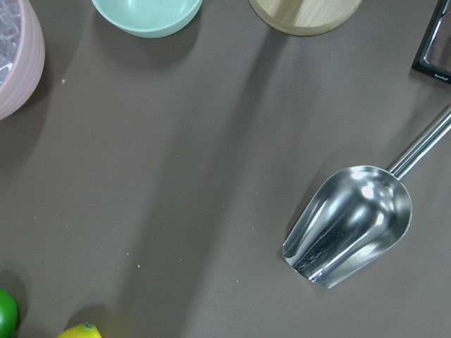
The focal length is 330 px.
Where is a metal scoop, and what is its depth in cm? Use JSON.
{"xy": [349, 225], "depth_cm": 35.5}
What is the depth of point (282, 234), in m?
0.38
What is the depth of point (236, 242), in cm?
38.3
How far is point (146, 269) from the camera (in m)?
0.39
